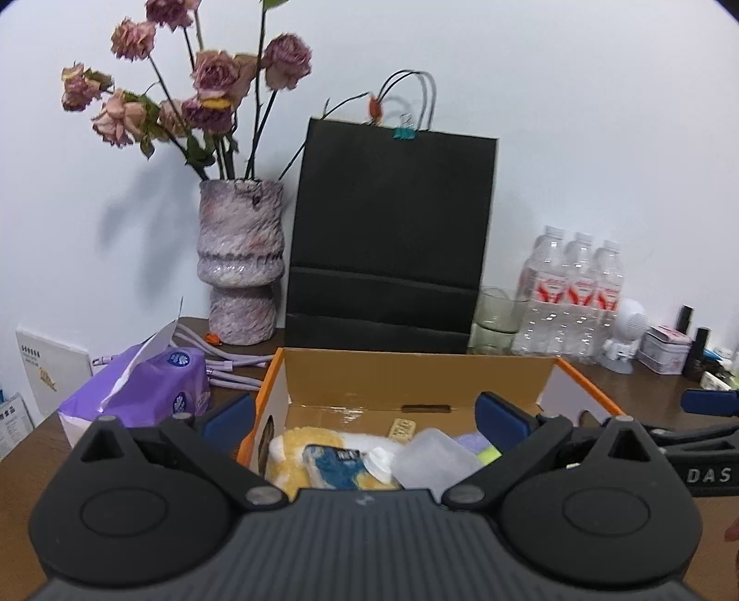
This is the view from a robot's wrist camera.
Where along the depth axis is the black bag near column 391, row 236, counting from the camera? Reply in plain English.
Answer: It's 43.7 cm away.
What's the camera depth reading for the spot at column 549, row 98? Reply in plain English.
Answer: About 44.9 cm from the camera.
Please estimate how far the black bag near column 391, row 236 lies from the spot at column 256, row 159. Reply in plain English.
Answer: About 27.4 cm, straight-line.
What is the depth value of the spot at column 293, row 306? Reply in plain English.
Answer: 46.2 cm.
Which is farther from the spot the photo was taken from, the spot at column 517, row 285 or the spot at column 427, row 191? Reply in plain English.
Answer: Looks like the spot at column 517, row 285.
